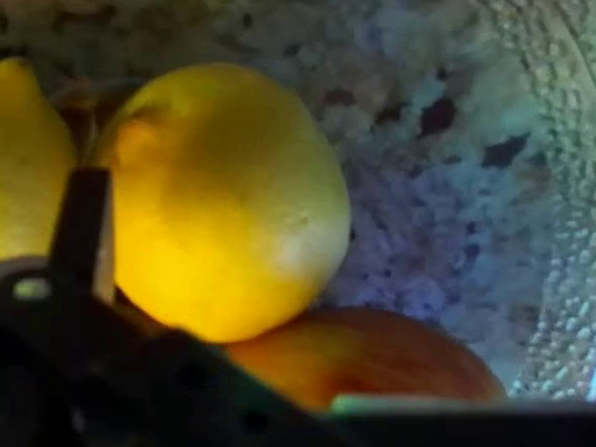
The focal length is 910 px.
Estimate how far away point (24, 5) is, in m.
0.214
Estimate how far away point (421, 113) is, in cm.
23.2
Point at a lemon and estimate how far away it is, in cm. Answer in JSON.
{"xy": [229, 191], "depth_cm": 18.0}
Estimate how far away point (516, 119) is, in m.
0.233
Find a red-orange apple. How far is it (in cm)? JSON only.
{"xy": [351, 348], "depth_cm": 18.8}
